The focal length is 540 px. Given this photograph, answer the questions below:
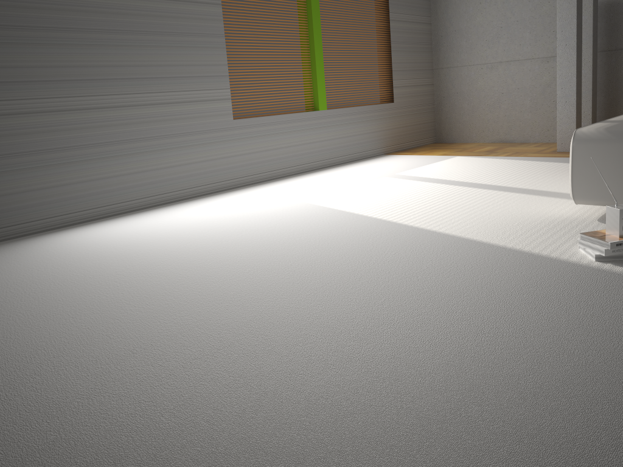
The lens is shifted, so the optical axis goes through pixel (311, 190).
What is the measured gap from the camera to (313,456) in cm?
124

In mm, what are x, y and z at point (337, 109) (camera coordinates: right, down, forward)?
(305, -954, 6351)

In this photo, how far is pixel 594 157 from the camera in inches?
118

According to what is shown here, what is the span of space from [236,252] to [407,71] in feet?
16.9

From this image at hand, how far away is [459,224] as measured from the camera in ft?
10.6

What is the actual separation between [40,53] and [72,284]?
202 centimetres

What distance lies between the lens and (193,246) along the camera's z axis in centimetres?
320

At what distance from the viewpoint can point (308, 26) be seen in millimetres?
6000

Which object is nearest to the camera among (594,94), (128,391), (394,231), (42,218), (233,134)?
(128,391)

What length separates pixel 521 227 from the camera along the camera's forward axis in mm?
3064

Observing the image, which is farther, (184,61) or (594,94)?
(594,94)

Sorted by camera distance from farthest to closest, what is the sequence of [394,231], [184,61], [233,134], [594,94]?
[594,94], [233,134], [184,61], [394,231]

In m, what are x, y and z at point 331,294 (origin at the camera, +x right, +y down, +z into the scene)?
(0.09, 0.44, 2.25)

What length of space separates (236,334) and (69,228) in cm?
259

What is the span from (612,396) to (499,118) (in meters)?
6.46

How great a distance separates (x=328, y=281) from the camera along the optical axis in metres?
2.41

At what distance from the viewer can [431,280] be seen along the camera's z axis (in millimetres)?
2332

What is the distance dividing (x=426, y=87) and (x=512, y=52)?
1.26 meters

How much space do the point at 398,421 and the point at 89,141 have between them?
3538 millimetres

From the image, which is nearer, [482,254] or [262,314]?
[262,314]

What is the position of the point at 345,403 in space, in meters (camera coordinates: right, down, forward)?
(0.09, 0.57, 1.45)

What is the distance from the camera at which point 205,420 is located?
142 centimetres

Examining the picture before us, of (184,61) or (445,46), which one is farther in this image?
(445,46)
